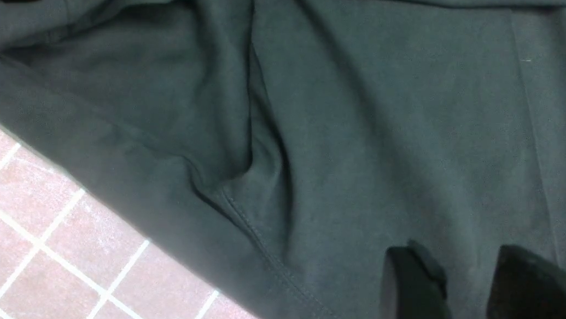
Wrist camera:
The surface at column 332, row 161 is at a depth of 0.284 metres.
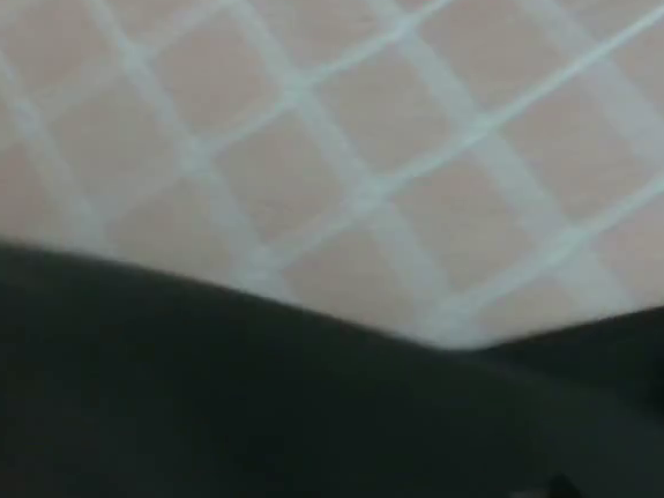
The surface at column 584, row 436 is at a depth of 0.276 metres.
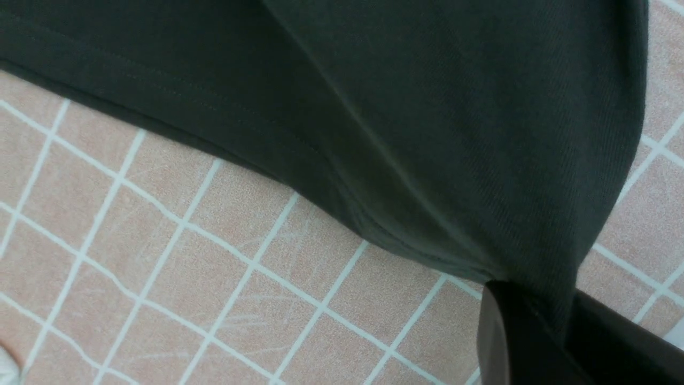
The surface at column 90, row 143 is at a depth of 0.234 metres.
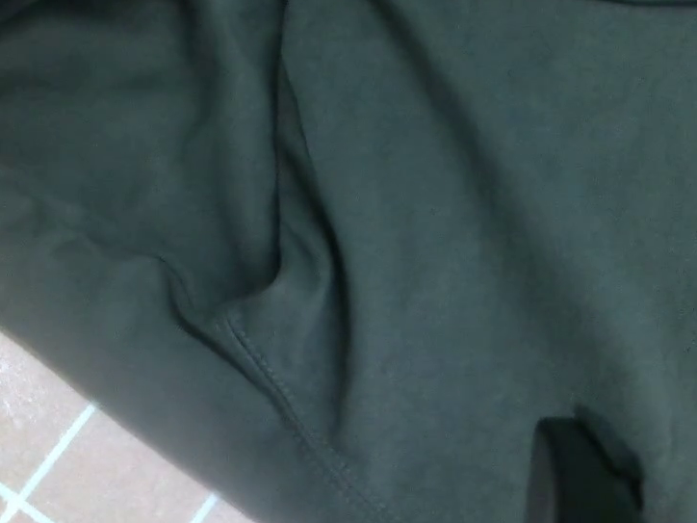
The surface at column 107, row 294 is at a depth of 0.276 metres.
